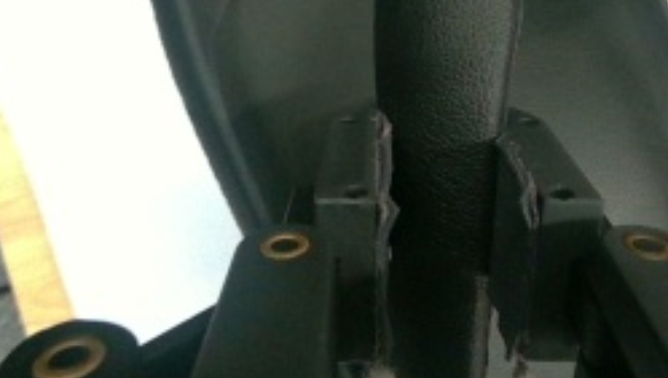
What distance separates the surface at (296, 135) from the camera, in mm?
132 mm
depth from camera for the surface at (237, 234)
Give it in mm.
335 mm
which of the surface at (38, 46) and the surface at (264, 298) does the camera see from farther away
the surface at (38, 46)
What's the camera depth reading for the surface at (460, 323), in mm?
98 mm
